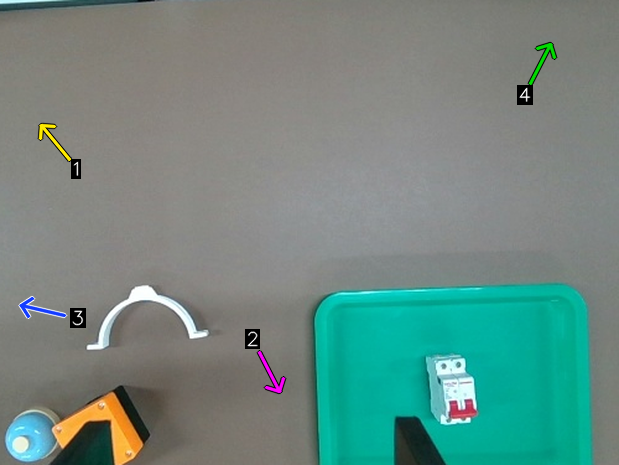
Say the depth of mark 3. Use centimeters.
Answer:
59.3
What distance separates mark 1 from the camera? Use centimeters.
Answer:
60.3
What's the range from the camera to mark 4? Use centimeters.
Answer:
63.0
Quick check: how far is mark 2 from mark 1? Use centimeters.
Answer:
45.8
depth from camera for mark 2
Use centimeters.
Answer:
60.1
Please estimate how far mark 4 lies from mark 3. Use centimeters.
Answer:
75.5
